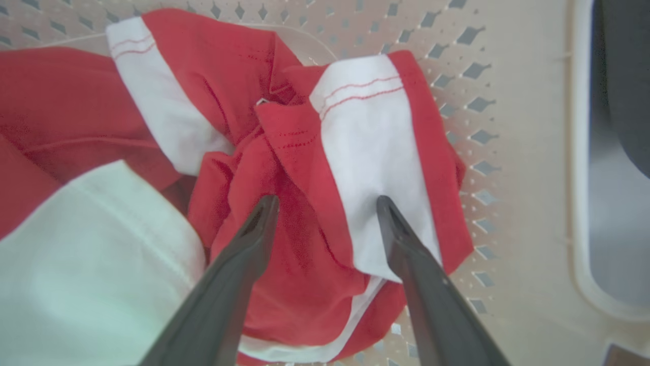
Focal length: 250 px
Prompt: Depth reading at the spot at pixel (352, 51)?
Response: 141 millimeters

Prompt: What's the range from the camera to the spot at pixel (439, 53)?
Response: 100 millimeters

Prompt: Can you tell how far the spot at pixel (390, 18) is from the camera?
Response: 111 millimeters

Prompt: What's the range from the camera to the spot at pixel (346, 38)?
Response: 140 millimeters

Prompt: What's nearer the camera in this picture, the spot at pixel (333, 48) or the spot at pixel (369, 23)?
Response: The spot at pixel (369, 23)

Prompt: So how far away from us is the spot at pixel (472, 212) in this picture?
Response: 108 millimeters

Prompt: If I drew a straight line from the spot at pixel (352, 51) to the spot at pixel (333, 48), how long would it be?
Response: 17 millimeters

